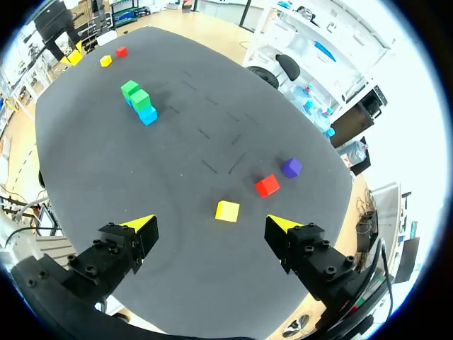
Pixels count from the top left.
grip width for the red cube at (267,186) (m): 0.044
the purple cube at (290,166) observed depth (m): 0.283
